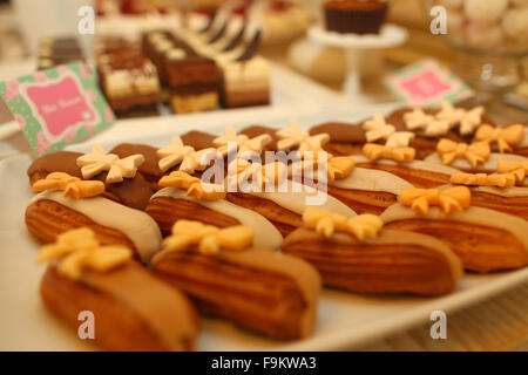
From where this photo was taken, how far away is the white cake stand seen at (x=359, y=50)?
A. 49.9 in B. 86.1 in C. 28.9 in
C
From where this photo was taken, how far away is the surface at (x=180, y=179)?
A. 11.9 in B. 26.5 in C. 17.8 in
C
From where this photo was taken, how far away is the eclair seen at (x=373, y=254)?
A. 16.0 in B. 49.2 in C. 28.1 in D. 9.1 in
A
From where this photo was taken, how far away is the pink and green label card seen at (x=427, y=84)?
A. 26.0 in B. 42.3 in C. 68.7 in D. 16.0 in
A
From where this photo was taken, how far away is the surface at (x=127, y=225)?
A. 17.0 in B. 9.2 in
A
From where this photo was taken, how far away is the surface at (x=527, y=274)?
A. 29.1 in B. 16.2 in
B
